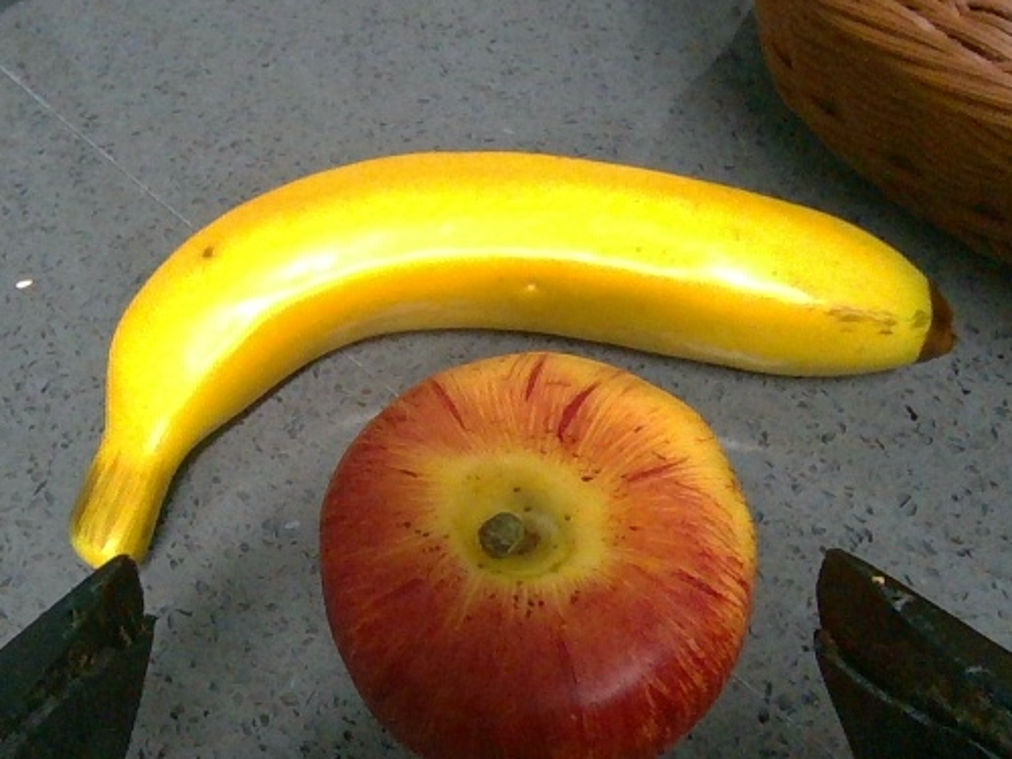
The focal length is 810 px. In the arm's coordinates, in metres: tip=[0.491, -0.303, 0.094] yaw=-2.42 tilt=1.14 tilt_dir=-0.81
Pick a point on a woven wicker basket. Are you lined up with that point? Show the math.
Woven wicker basket: at (901, 39)
Going straight down, the gripper lands at: (461, 593)
Offset right in the image: about 0.094 m
Offset up in the image: about 0.111 m
Image right, in the arm's axes = (cos(yaw), sin(yaw)) = (cos(-2.42), sin(-2.42)) = (-0.751, -0.661)
Image up, in the arm's axes = (-sin(yaw), cos(yaw)) = (0.661, -0.751)
Move = offset right * image right + offset up * image up = 0.094 * (-0.751, -0.661) + 0.111 * (0.661, -0.751) = (0.003, -0.145) m
New position = tip + move = (0.491, -0.303) + (0.003, -0.145) = (0.494, -0.448) m
Distance to move = sqrt(0.003^2 + (-0.145)^2) = 0.145 m
Lined up (within 0.02 m)? 0.145 >= 0.02, so no
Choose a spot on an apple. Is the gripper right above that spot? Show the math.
Apple: at (537, 529)
Going straight down, the gripper lands at: (461, 593)
Offset right in the image: about 0.011 m
Offset up in the image: about 0.009 m
Image right, in the arm's axes = (cos(yaw), sin(yaw)) = (cos(-2.42), sin(-2.42)) = (-0.751, -0.661)
Image up, in the arm's axes = (-sin(yaw), cos(yaw)) = (0.661, -0.751)
Move = offset right * image right + offset up * image up = 0.011 * (-0.751, -0.661) + 0.009 * (0.661, -0.751) = (-0.002, -0.014) m
New position = tip + move = (0.491, -0.303) + (-0.002, -0.014) = (0.489, -0.317) m
Distance to move = sqrt((-0.002)^2 + (-0.014)^2) = 0.014 m
Lined up (within 0.02 m)? 0.014 < 0.02, so yes
